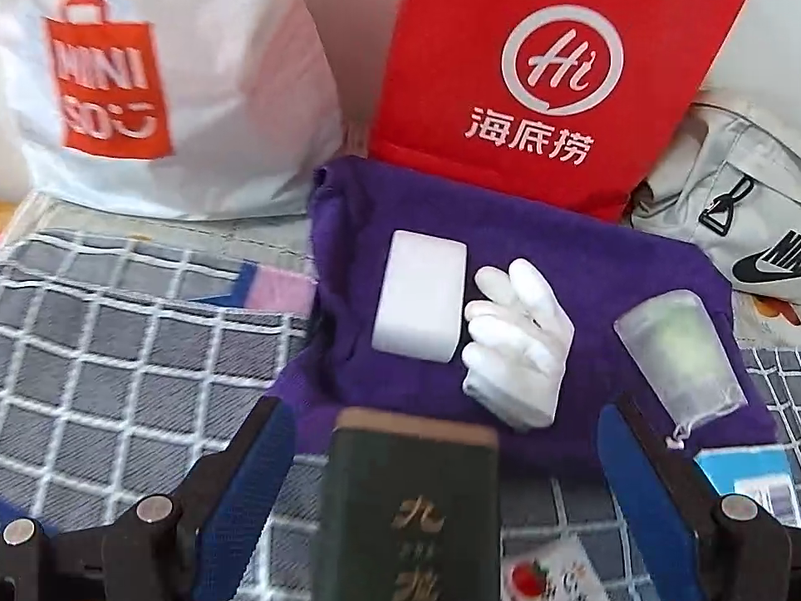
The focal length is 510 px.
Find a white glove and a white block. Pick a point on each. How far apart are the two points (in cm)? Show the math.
White glove: at (519, 336), depth ≈ 29.7 cm
White block: at (420, 294), depth ≈ 31.1 cm
Gap across the image ≈ 6.4 cm
Depth gap = 31.1 - 29.7 = 1.4 cm
Distance = √(gap across the image² + depth gap²) = √(6.4² + 1.4²) = 6.6 cm
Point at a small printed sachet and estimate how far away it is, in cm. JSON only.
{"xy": [557, 598], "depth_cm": 23.6}
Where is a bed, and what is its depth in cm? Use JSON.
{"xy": [66, 352], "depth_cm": 24.3}
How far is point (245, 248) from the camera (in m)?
0.335
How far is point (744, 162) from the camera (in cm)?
39.8
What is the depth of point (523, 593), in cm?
23.4
